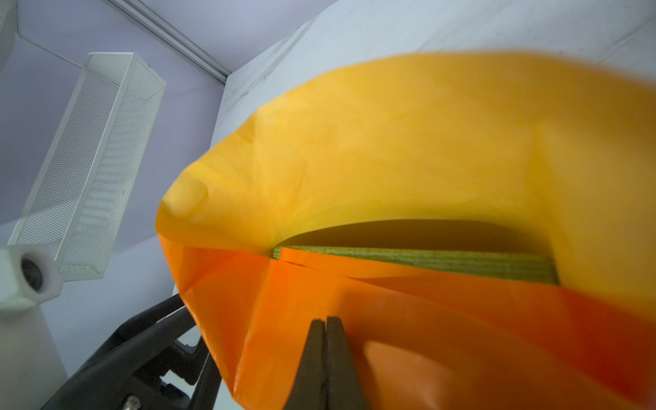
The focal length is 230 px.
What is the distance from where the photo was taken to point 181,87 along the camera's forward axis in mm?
551

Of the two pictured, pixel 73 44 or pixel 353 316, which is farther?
pixel 73 44

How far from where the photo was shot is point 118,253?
46.0 cm

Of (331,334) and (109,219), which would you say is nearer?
(331,334)

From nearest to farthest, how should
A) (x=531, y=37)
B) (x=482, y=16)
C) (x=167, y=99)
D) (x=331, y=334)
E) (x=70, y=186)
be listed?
(x=331, y=334) < (x=531, y=37) < (x=482, y=16) < (x=70, y=186) < (x=167, y=99)

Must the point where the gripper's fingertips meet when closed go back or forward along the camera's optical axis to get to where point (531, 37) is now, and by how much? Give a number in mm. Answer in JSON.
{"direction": "forward", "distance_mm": 102}

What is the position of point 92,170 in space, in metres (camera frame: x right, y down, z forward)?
(-0.316, -0.038, 0.314)

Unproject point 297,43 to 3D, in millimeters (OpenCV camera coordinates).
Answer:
(-50, -274, 431)

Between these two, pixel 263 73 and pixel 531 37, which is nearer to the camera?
pixel 531 37

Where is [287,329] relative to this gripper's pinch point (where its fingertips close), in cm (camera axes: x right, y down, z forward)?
(-1.8, 0.8, 1.7)

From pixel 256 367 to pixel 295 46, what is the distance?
0.47 m

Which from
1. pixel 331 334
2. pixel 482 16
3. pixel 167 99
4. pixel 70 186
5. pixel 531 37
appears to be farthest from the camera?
pixel 167 99

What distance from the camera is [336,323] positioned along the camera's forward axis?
0.09 metres

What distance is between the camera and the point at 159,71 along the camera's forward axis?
517 millimetres

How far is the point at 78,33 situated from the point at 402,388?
0.68 metres

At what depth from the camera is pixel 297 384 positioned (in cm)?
6.3

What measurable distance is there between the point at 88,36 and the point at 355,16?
1.619 ft

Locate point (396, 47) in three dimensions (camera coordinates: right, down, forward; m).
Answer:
(0.090, -0.176, 0.285)

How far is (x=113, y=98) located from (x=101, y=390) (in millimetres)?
506

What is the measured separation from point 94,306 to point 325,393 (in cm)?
57.6

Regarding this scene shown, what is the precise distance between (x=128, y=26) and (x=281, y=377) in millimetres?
673

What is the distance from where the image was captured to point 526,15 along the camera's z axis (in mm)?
204

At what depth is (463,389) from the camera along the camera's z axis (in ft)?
0.24

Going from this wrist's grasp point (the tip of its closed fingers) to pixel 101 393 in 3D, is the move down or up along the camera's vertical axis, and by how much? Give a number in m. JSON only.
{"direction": "down", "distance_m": 0.025}

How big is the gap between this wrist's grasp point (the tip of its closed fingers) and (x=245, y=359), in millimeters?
50

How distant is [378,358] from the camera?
3.36 inches

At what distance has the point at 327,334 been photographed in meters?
0.08
